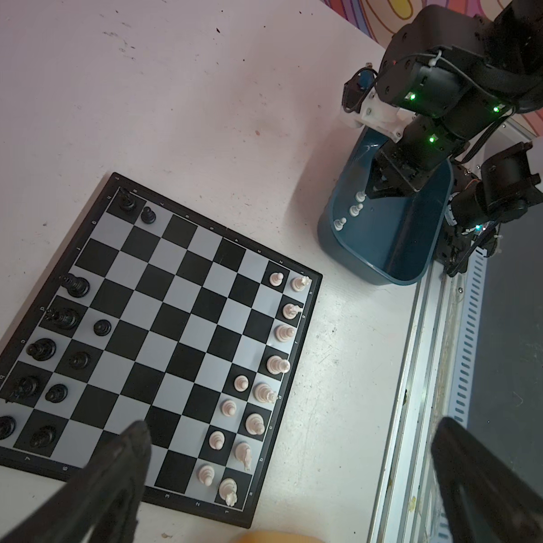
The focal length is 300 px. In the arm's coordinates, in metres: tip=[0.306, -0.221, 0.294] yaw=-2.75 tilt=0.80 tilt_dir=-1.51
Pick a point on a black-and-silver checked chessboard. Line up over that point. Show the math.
Black-and-silver checked chessboard: at (189, 302)
Spot straight below the gripper: (209, 384)
Offset right in the picture ≈ -0.028 m
Offset up in the picture ≈ 0.084 m
Picture right, in the arm's axes = (cos(yaw), sin(yaw)) = (cos(-2.75), sin(-2.75)) = (-0.924, -0.382)
Picture up, in the arm's axes = (-sin(yaw), cos(yaw)) = (0.382, -0.924)
Move = offset right * picture right + offset up * picture up = -0.028 * (-0.924, -0.382) + 0.084 * (0.382, -0.924) = (0.058, -0.067) m
New position = tip + move = (0.306, -0.221) + (0.058, -0.067) = (0.364, -0.288) m
Distance to move = sqrt(0.058^2 + (-0.067)^2) = 0.089 m
Lined up before moving (within 0.02 m)? 0.089 >= 0.02, so no
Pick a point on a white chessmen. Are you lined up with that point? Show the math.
White chessmen: at (229, 485)
Spot straight below the gripper: (209, 384)
Offset right in the picture ≈ 0.025 m
Offset up in the picture ≈ -0.092 m
Picture right, in the arm's axes = (cos(yaw), sin(yaw)) = (cos(-2.75), sin(-2.75)) = (-0.924, -0.382)
Picture up, in the arm's axes = (-sin(yaw), cos(yaw)) = (0.382, -0.924)
Move = offset right * picture right + offset up * picture up = 0.025 * (-0.924, -0.382) + (-0.092) * (0.382, -0.924) = (-0.058, 0.075) m
New position = tip + move = (0.306, -0.221) + (-0.058, 0.075) = (0.248, -0.146) m
Distance to move = sqrt((-0.058)^2 + 0.075^2) = 0.095 m
Lined up (within 0.02 m)? 0.095 >= 0.02, so no
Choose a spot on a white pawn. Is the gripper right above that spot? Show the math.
White pawn: at (286, 331)
Spot straight below the gripper: (209, 384)
Offset right in the picture ≈ 0.082 m
Offset up in the picture ≈ 0.054 m
Picture right, in the arm's axes = (cos(yaw), sin(yaw)) = (cos(-2.75), sin(-2.75)) = (-0.924, -0.382)
Picture up, in the arm's axes = (-sin(yaw), cos(yaw)) = (0.382, -0.924)
Move = offset right * picture right + offset up * picture up = 0.082 * (-0.924, -0.382) + 0.054 * (0.382, -0.924) = (-0.055, -0.081) m
New position = tip + move = (0.306, -0.221) + (-0.055, -0.081) = (0.251, -0.302) m
Distance to move = sqrt((-0.055)^2 + (-0.081)^2) = 0.098 m
Lined up (within 0.02 m)? 0.098 >= 0.02, so no
